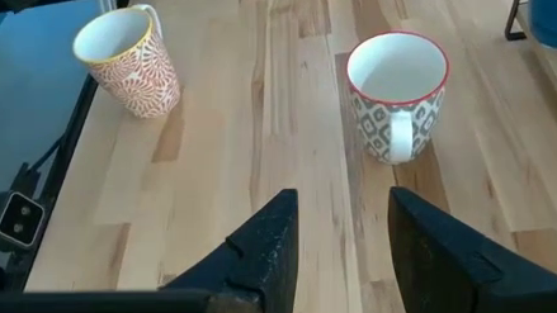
For the grey-patterned white mug @ (397, 66) to be deleted by the crop, which half of the frame should be trimmed off, left or right?
a. left
b. right
=> b
To bring the grey-patterned white mug @ (397, 66) within the gripper's grasp, should the gripper travel toward the camera image's right side?
a. yes
b. no
=> a
From the camera's view, which side of the gripper, left or right, is the same side the orange-patterned mug @ (133, 34) is on?
a. right
b. left
=> b
Were the orange-patterned mug @ (133, 34) moved across to the gripper's other side, would it appear right of the gripper in the image?
a. no
b. yes
=> b
